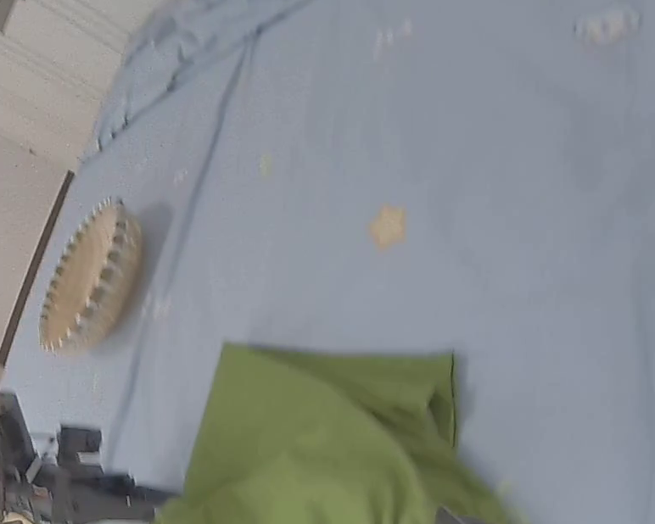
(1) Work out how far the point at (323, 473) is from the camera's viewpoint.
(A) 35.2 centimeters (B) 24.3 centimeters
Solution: (B) 24.3 centimeters
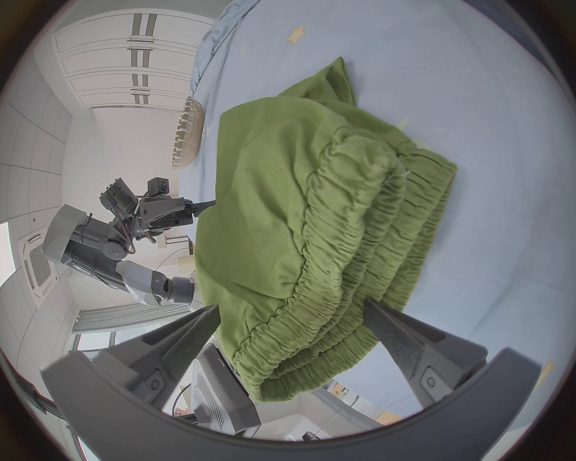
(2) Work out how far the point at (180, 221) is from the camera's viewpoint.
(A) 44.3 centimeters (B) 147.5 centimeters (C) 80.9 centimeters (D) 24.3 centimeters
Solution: (D) 24.3 centimeters
